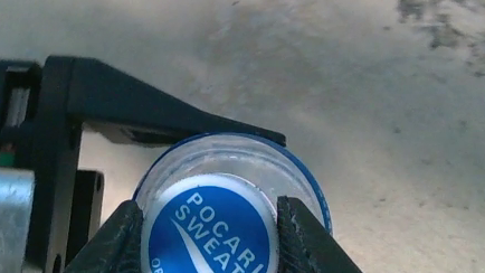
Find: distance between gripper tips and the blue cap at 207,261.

About 0.014 m

